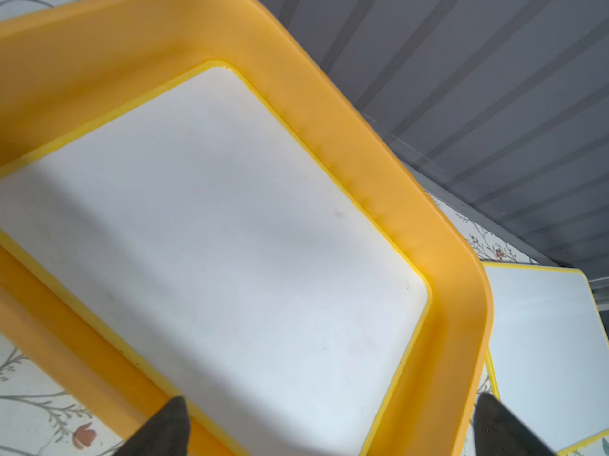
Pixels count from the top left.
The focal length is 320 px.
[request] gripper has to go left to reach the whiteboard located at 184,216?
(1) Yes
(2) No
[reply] (1)
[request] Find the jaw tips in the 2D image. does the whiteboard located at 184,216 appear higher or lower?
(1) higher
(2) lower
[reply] (1)
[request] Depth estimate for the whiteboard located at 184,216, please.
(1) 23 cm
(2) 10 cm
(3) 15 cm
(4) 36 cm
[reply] (1)
